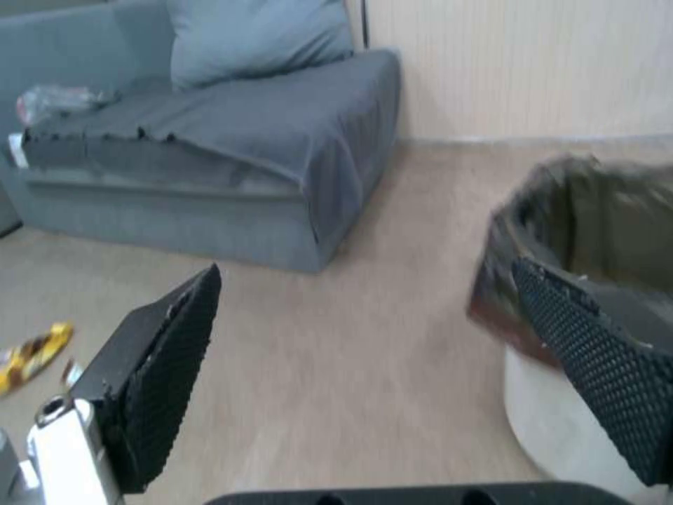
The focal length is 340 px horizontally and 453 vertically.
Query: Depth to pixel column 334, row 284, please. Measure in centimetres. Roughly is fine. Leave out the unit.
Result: 88
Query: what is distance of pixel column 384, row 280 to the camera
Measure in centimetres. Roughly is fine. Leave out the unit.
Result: 86
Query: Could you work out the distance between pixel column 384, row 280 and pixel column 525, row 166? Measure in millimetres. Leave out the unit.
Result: 696
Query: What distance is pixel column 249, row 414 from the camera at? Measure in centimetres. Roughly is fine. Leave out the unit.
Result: 64
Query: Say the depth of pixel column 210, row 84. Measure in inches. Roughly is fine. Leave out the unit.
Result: 50
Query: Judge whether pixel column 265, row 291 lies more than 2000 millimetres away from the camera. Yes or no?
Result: no
